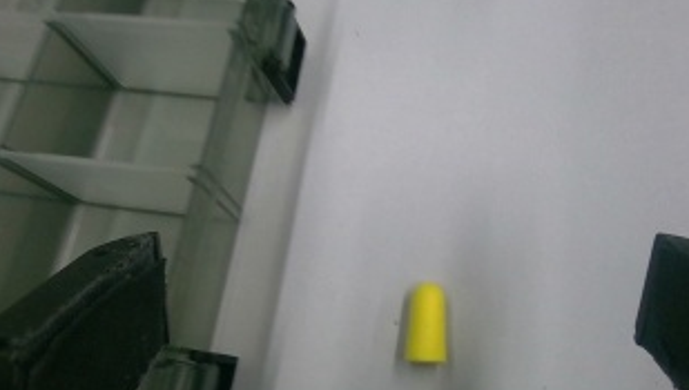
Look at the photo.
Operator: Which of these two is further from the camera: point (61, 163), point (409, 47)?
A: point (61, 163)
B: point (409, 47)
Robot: B
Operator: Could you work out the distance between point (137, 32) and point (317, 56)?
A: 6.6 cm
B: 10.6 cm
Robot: A
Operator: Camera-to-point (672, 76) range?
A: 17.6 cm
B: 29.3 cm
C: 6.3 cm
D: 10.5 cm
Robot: A
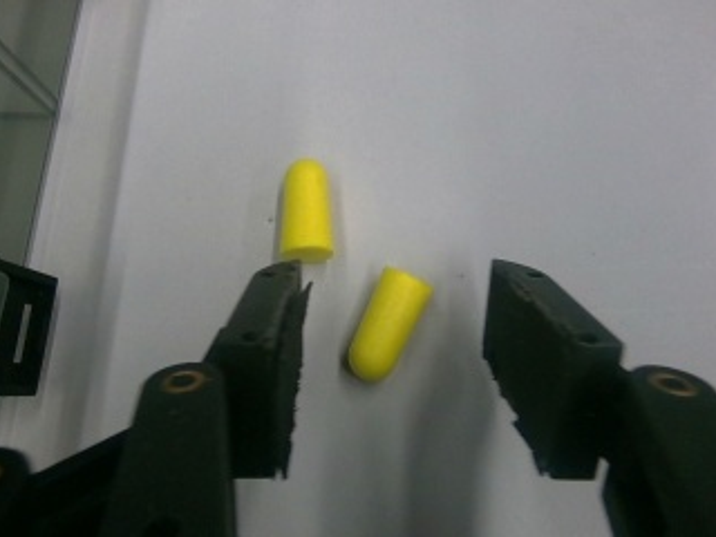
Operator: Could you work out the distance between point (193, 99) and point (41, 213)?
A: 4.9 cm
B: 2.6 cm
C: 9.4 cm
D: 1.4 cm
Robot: A
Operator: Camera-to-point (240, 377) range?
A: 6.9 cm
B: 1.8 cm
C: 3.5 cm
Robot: A
